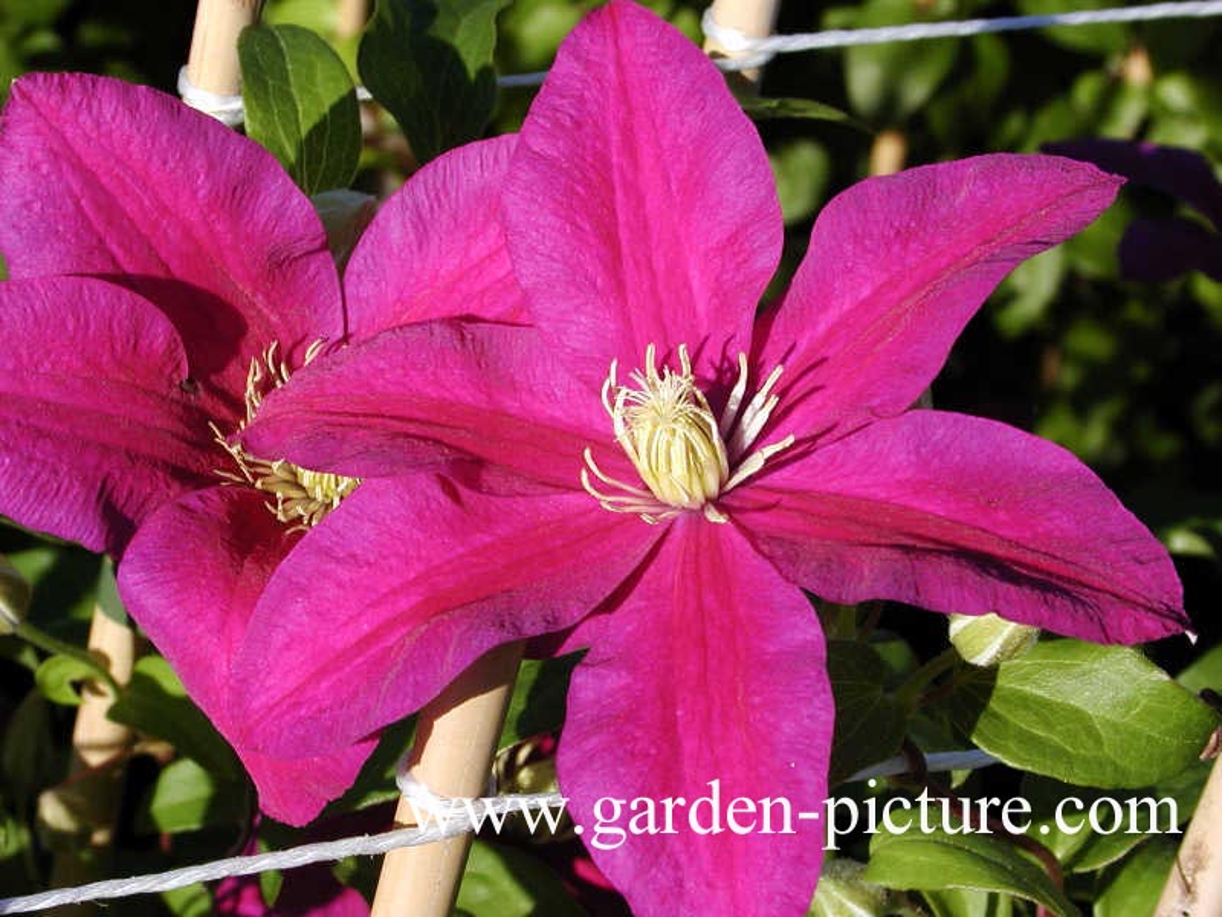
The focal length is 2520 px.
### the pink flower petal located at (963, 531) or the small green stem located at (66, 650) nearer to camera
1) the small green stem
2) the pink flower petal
2) the pink flower petal

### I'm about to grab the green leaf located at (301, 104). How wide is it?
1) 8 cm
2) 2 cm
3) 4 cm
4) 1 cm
2) 2 cm

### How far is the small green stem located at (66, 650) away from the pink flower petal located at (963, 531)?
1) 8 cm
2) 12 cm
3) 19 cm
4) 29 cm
3) 19 cm

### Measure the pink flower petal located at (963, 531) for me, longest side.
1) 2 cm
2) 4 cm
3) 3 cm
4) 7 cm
4) 7 cm

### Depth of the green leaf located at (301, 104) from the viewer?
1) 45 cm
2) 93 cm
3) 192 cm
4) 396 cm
1) 45 cm

